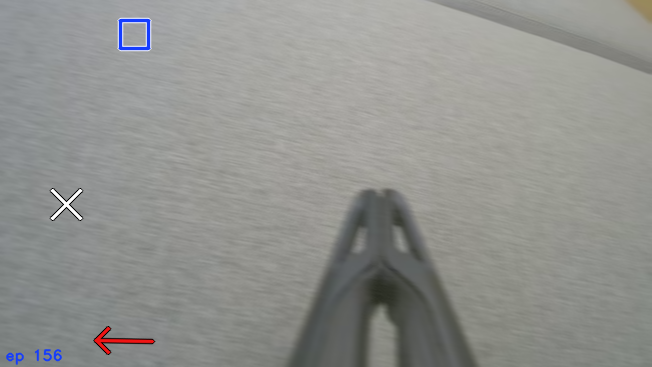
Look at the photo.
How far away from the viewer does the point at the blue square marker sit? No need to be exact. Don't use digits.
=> twenty-five centimetres
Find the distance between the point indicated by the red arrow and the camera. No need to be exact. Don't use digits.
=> fifteen centimetres
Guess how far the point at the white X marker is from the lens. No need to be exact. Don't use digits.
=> seventeen centimetres
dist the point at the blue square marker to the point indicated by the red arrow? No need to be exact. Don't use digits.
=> eighteen centimetres
